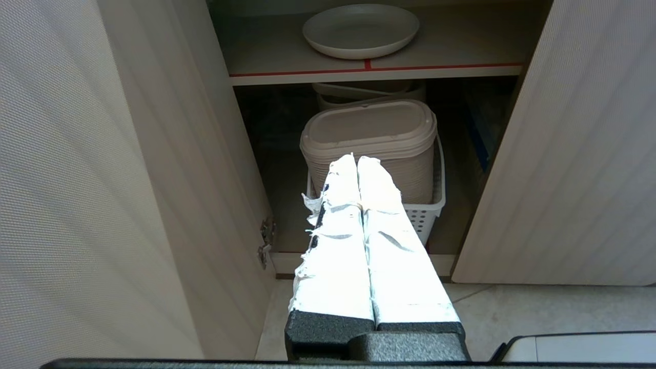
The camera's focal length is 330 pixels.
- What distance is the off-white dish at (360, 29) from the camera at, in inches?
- 23.9 inches or so.
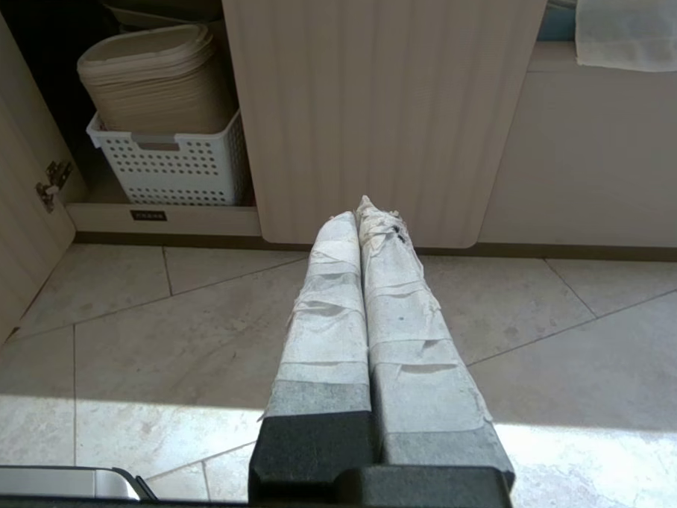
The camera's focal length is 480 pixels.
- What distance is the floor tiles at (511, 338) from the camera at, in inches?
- 32.9 inches or so.
